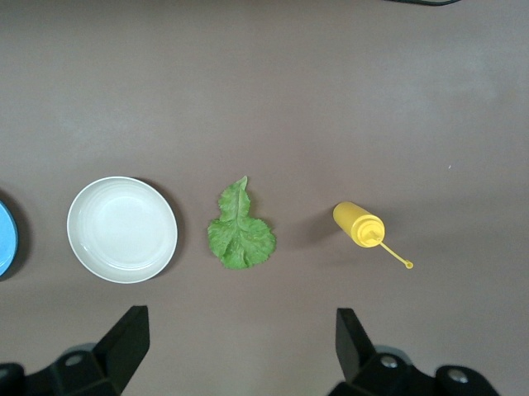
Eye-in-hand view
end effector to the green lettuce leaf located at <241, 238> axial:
41.3 cm
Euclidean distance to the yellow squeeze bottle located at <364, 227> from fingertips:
31.2 cm
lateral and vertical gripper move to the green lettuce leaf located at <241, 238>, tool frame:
3.0 cm left; 6.0 cm down
